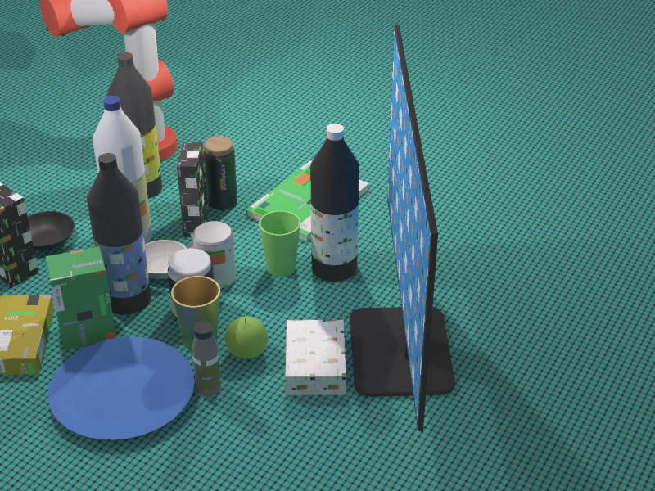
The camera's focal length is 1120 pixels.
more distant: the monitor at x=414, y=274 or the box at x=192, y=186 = the box
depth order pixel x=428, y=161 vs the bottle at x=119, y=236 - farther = pixel x=428, y=161
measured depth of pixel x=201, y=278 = 6.4 feet
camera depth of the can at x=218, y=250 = 6.7 feet
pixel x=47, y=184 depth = 7.8 feet
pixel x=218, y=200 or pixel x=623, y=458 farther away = pixel x=218, y=200
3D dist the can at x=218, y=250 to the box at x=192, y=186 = 0.6 feet
